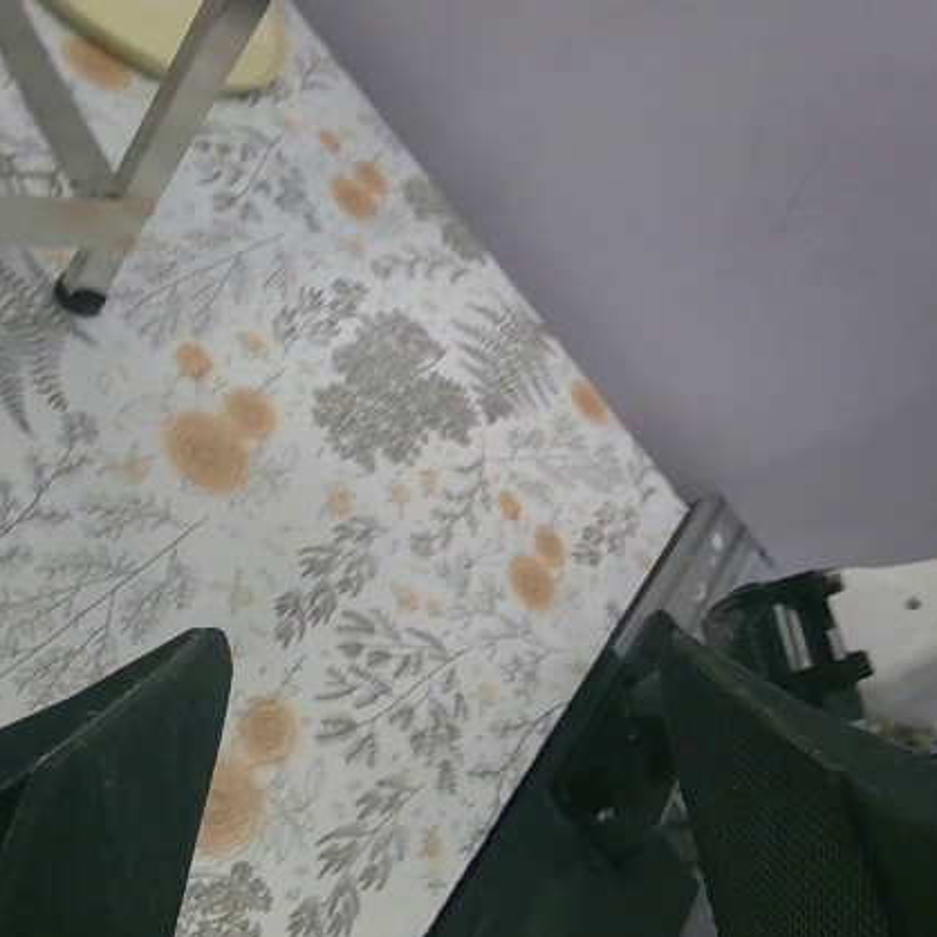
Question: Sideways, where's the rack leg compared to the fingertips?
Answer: Left by 10.7 cm.

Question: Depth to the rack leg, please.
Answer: 34.7 cm.

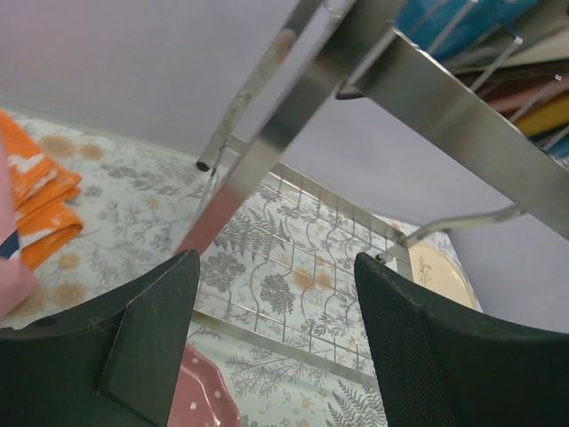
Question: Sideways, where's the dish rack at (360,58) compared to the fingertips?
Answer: Right by 3.9 cm.

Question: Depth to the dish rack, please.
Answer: 15.7 cm.

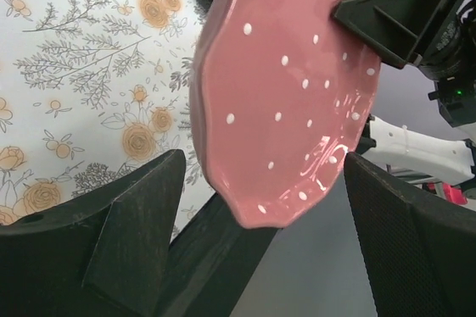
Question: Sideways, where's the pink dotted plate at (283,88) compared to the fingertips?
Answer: Right by 1.3 cm.

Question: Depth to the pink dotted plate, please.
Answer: 20.8 cm.

